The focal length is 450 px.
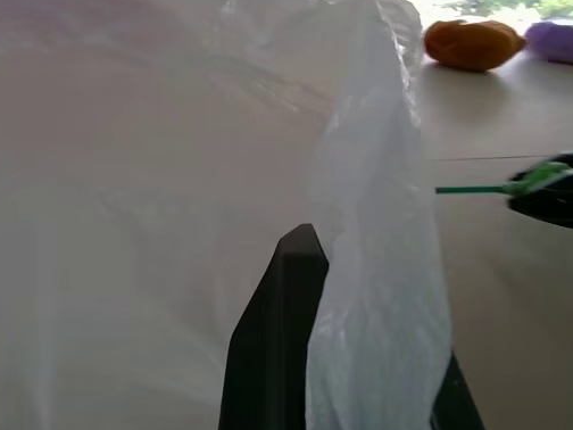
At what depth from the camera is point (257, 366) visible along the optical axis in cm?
6.2

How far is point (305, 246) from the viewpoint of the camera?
76 mm

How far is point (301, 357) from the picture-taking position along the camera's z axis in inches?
2.46

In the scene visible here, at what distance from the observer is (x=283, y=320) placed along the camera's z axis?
65 mm

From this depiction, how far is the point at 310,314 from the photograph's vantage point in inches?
2.59

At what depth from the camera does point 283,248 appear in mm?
77

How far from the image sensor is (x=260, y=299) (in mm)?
72
